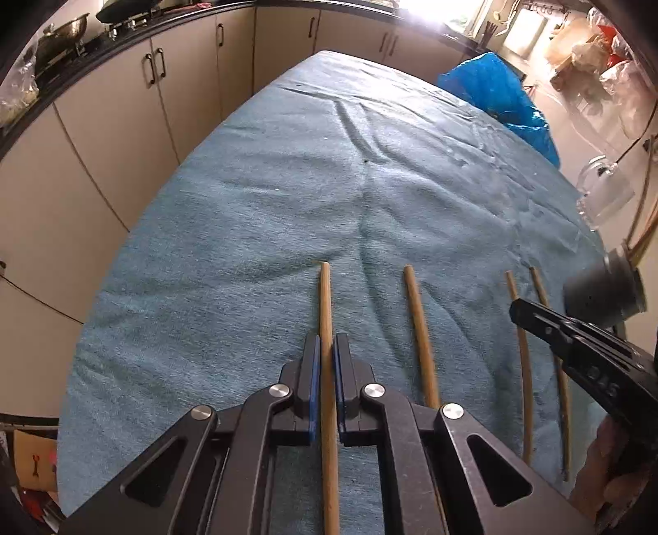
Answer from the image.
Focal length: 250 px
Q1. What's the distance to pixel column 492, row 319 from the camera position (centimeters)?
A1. 15.7 cm

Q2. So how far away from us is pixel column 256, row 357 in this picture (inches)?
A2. 4.7 in

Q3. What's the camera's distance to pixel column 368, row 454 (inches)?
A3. 4.2 in

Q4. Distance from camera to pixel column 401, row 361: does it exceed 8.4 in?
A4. no

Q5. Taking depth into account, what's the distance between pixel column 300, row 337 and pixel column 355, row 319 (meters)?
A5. 0.033 m

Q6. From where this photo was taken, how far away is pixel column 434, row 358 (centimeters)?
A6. 13.7 cm

